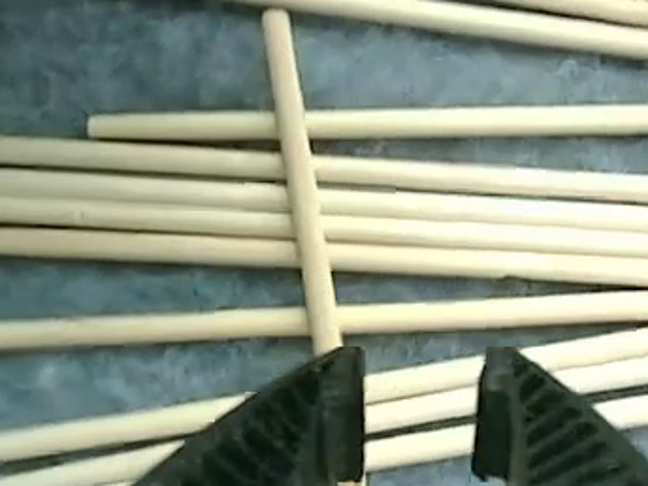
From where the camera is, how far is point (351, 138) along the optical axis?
7.04 inches

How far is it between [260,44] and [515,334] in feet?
0.270

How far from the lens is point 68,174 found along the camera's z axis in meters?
0.183

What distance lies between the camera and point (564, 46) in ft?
0.577

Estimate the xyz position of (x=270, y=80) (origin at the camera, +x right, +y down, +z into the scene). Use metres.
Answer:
(-0.011, -0.035, 0.183)

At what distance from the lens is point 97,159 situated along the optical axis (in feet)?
0.596

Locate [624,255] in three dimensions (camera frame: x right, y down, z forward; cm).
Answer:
(6.2, 0.3, 17.0)

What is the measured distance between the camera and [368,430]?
173 mm

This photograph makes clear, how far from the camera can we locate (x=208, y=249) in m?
0.179

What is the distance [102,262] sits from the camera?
18.4 centimetres

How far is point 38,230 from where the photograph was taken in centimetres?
18.3

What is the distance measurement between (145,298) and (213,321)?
0.016 meters

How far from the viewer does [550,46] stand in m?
0.178

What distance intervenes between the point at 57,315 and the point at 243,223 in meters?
0.043

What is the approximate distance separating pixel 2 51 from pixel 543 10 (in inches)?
4.59

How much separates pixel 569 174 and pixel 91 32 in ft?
0.350

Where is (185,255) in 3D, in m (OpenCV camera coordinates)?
(-0.028, 0.002, 0.179)

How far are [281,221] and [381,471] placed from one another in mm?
55
